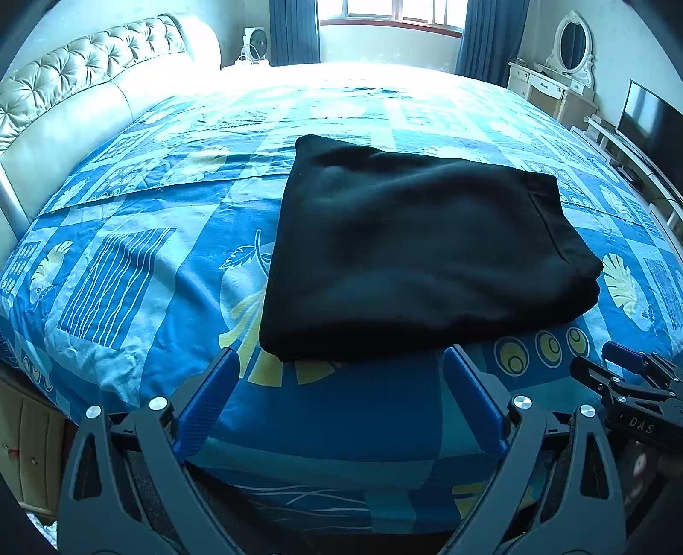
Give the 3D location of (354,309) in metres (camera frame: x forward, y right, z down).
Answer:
(0.144, 0.007, 0.018)

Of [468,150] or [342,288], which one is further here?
[468,150]

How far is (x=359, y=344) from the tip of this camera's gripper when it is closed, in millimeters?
17

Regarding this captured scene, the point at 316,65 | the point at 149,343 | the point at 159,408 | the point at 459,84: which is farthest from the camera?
the point at 316,65

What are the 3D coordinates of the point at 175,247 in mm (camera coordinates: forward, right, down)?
(239, -177, -30)

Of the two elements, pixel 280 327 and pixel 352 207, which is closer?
pixel 280 327

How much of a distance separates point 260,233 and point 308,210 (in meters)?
0.083

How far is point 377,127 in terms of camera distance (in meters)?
0.435

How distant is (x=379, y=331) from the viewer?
13.9cm

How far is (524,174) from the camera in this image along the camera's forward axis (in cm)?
23.1

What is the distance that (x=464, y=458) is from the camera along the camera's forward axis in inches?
5.01

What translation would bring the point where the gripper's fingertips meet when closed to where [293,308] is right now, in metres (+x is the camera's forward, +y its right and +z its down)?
(0.017, -0.027, -0.016)

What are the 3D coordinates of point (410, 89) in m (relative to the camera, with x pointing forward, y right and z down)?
(0.690, 0.227, -0.615)

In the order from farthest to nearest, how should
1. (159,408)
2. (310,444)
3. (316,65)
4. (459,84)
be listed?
(316,65), (459,84), (310,444), (159,408)

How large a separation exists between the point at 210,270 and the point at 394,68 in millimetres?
1420

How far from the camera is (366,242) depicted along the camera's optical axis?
17.8 centimetres

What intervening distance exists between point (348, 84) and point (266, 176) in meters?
0.626

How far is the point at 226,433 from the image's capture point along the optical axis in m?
0.138

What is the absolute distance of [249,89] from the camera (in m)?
0.751

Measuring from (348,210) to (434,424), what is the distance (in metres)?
0.164

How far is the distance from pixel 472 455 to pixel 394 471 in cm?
5.4

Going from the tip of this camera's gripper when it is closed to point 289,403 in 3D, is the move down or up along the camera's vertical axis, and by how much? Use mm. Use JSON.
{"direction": "down", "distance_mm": 47}

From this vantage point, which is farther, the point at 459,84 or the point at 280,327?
the point at 459,84

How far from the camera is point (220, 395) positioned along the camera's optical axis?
3.48 inches

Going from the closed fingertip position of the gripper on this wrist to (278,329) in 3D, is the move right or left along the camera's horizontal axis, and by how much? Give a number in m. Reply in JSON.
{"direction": "left", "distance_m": 0.035}

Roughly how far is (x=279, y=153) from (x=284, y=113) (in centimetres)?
23.2

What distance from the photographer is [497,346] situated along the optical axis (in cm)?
17.5
